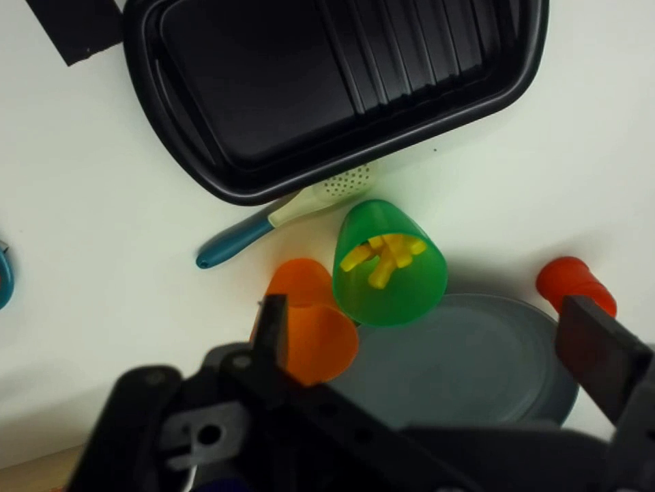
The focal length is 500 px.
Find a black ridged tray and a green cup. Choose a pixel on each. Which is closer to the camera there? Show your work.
Black ridged tray: at (267, 89), depth ~ 34.4 cm
Green cup: at (391, 272), depth ~ 38.4 cm
Comparison: 34.4 < 38.4
Closer to the camera: black ridged tray
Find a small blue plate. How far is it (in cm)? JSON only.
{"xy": [7, 277], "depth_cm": 39.4}
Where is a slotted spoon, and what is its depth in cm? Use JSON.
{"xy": [246, 236], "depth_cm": 39.0}
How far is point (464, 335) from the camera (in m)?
0.465
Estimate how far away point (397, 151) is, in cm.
37.4
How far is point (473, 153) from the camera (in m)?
0.379
